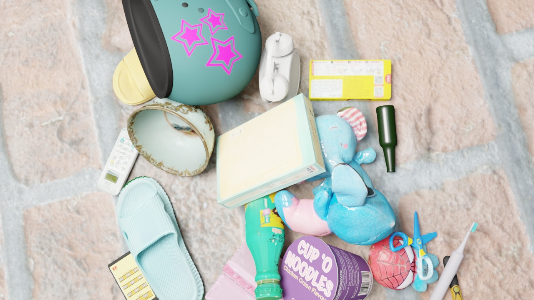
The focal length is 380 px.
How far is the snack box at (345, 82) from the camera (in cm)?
72.6
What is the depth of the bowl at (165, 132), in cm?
70.8
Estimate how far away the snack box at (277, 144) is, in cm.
66.0
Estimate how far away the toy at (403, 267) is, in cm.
67.1
